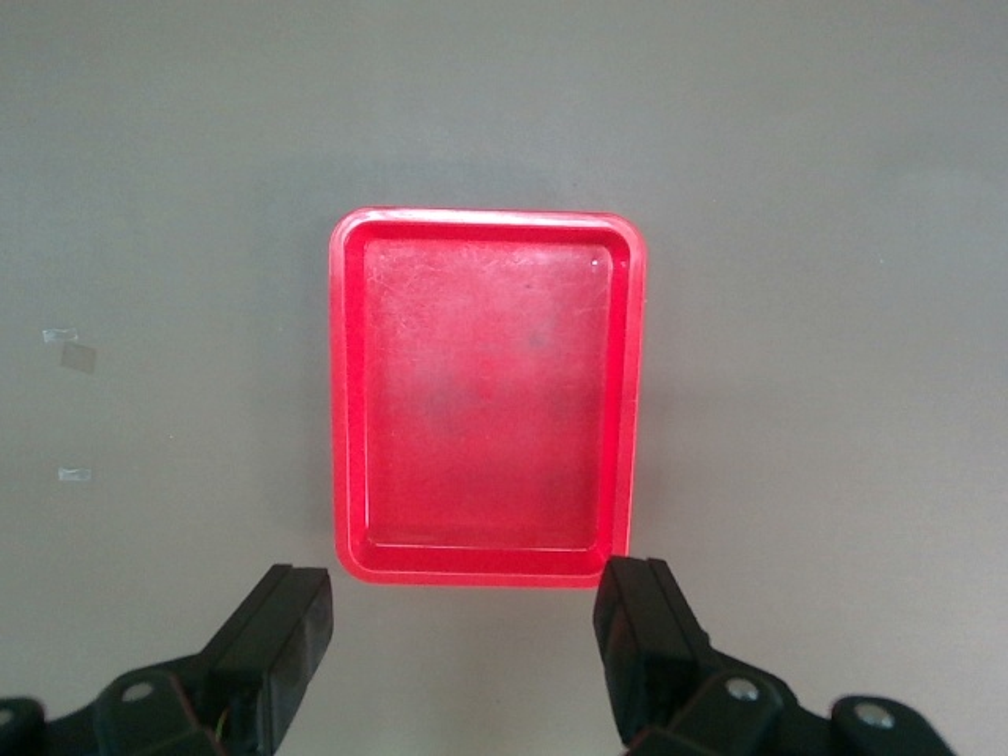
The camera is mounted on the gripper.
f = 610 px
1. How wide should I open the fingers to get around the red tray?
Width-wise, the red tray comes in at 26.2 centimeters.
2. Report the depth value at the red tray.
From where the picture was taken, the red tray is about 54.6 centimeters away.
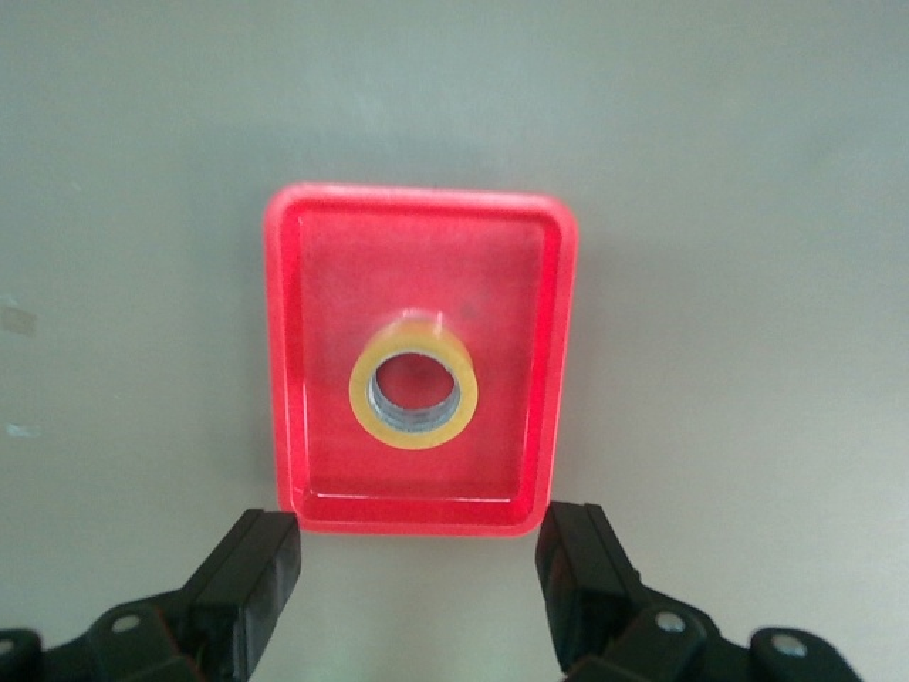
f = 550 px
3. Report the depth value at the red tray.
From where the picture was taken, the red tray is about 49.9 centimeters away.
